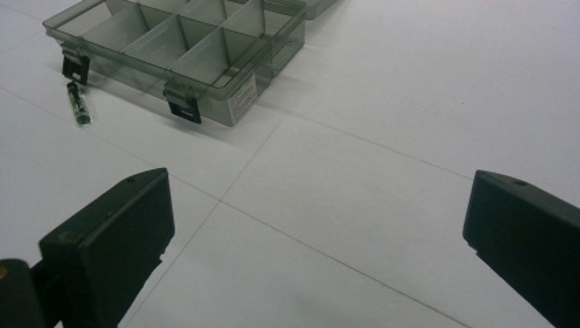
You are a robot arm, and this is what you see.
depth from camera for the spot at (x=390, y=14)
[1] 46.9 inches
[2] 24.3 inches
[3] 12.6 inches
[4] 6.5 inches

[3]

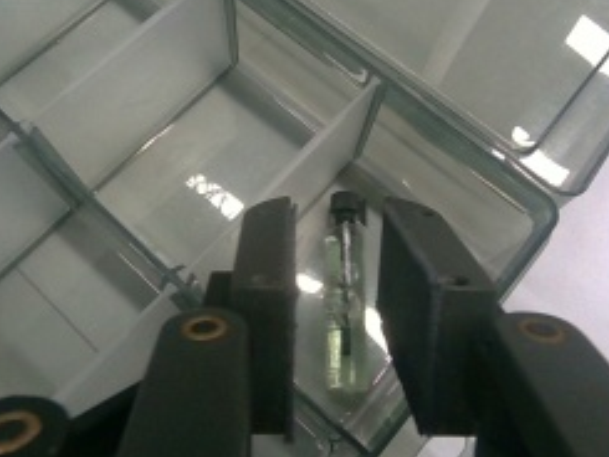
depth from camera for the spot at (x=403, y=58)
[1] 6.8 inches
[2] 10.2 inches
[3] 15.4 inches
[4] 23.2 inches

[1]

